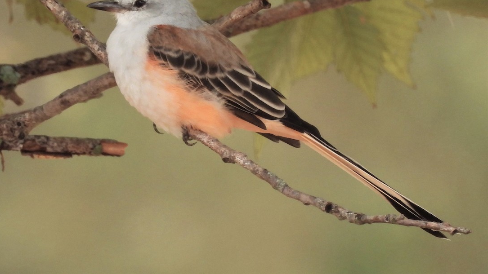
1. Camera-to-bird at 209,80 range? Give it in cm.
about 57.7 centimetres
2. Say the depth of the point at 198,72. Give it in cm.
about 57.9 centimetres
3. How much distance lies between the bird at 209,80 and the point at 198,72, point to point? Give it in cm.
about 0.8 centimetres
